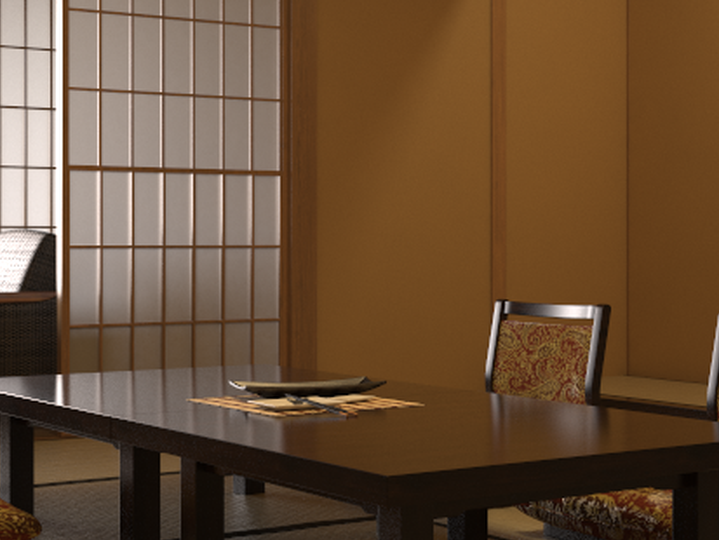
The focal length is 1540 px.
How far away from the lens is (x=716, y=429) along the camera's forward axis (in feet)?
10.1

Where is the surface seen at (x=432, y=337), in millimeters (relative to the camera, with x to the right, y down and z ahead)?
(313, 287, 6654)

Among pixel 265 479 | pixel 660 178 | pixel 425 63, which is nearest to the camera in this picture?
pixel 265 479

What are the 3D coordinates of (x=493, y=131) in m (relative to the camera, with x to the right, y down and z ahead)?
(0.59, -0.61, 6.82)

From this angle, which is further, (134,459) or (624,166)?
(624,166)

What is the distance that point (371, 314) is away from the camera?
6470mm

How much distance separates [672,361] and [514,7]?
5.76ft

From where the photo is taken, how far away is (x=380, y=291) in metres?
6.49

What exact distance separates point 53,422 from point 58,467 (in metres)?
1.47

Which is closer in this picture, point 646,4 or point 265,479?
point 265,479

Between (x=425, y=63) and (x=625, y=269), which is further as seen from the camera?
(x=625, y=269)

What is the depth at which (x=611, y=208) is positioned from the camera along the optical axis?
23.8ft

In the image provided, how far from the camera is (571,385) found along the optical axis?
452 cm

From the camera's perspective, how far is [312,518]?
407cm

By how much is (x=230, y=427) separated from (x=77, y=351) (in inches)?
218

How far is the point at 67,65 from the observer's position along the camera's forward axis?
5676mm

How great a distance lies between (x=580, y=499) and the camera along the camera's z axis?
3.66 metres

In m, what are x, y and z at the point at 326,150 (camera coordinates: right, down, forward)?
(-0.14, -0.49, 6.32)

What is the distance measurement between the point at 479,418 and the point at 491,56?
380 centimetres

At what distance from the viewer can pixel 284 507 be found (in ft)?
13.9

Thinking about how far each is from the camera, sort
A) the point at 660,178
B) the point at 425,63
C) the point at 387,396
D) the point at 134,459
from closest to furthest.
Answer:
1. the point at 134,459
2. the point at 387,396
3. the point at 425,63
4. the point at 660,178

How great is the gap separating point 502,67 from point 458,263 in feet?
2.96

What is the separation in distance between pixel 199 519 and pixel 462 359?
364 centimetres
